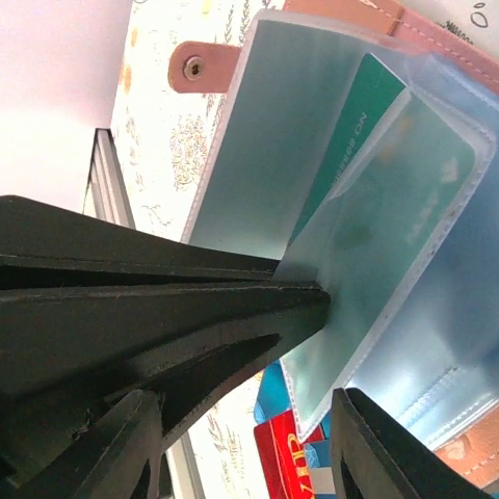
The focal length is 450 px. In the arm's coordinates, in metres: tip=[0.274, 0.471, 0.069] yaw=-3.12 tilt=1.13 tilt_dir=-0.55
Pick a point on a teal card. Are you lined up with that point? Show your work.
Teal card: pixel (370, 238)
Where the gripper would land if it went straight down: (251, 412)
Error right in the picture ≈ 0.012 m
Error up in the picture ≈ 0.037 m
Picture right, in the arm's axes = (cos(yaw), sin(yaw)) = (cos(-3.12), sin(-3.12)) = (-1.000, -0.022)
Picture up, in the arm's axes = (-sin(yaw), cos(yaw)) = (0.022, -1.000)
Move = error right × picture right + error up × picture up = 0.012 × (-1.000, -0.022) + 0.037 × (0.022, -1.000) = (-0.011, -0.037) m
Goal = tip + move = (0.274, 0.471) + (-0.011, -0.037) = (0.263, 0.434) m
Distance to move = √((-0.011)² + (-0.037)²) = 0.039 m
Lined up (within 0.02 m)? 0.039 ≥ 0.02, so no
